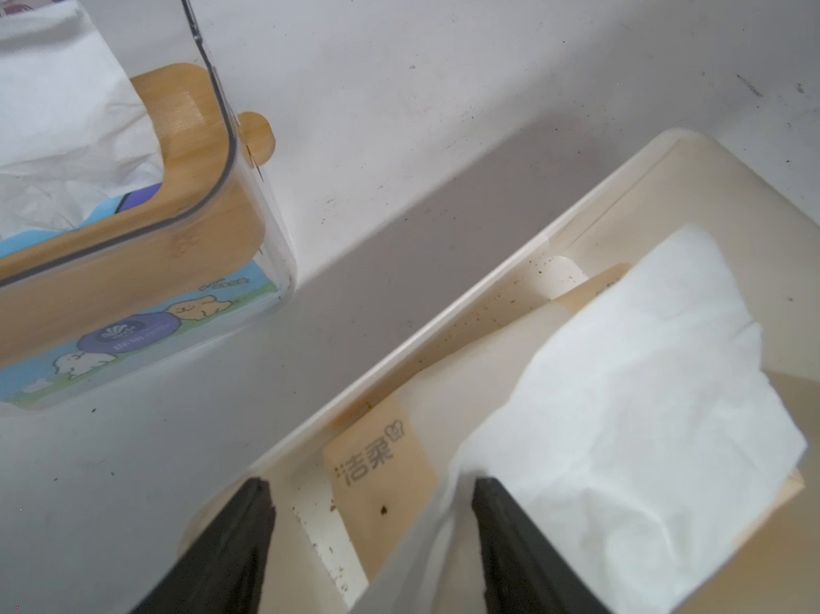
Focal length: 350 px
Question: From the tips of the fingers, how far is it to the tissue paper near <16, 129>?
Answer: Roughly 0.160 m.

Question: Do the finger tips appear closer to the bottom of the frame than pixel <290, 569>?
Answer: No.

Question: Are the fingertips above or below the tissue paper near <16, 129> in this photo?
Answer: In the photo, the fingertips are below the tissue paper near <16, 129>.

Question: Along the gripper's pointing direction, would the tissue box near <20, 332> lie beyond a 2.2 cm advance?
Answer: yes

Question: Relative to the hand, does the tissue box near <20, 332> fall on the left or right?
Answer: Left, judging by the image.

